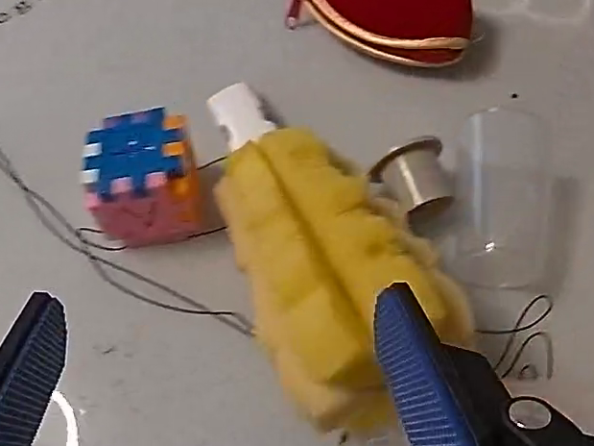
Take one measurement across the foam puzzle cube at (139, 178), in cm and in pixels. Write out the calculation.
Physical size ≈ 5.3 cm
Edges: (119, 115), (161, 244)
Size in the image = √((161 - 119)² + (244 - 115)²) = 136 px
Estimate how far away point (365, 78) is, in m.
0.28
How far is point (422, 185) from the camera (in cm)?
21.1
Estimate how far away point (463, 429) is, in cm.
7.1
